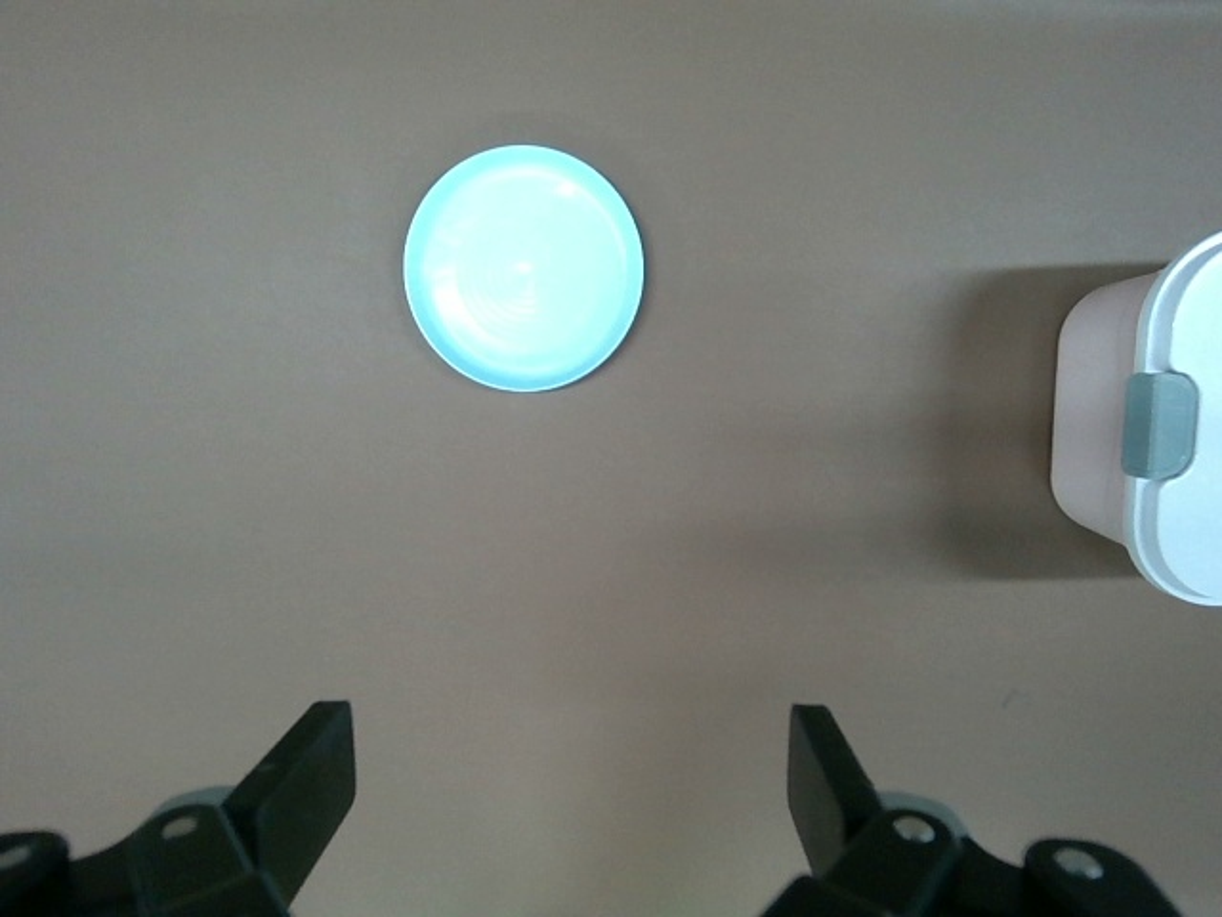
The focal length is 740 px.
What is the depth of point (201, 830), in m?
0.10
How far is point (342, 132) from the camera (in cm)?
57.5
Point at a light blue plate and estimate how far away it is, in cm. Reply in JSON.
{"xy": [524, 258], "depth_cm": 58.5}
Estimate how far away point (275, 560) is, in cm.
62.5
